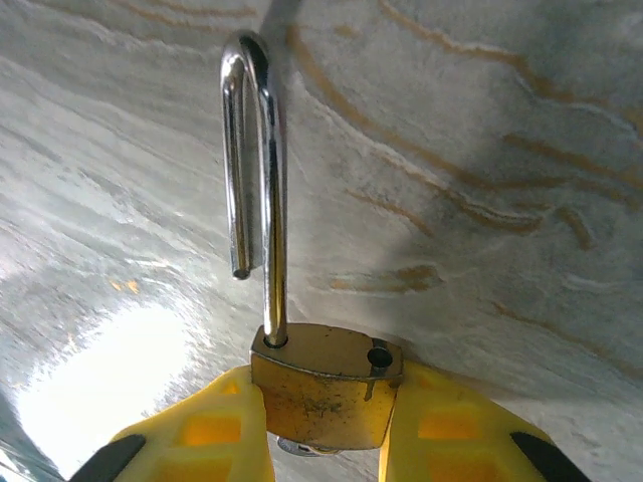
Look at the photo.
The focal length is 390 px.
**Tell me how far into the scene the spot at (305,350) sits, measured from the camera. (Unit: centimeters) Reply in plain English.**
The distance between the lens and the spot at (305,350) is 7.8 centimetres.

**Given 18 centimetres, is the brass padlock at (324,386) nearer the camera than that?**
yes

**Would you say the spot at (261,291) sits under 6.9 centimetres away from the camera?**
no

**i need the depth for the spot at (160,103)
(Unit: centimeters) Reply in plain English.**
Judging by eye, the spot at (160,103) is 8.2 centimetres from the camera.

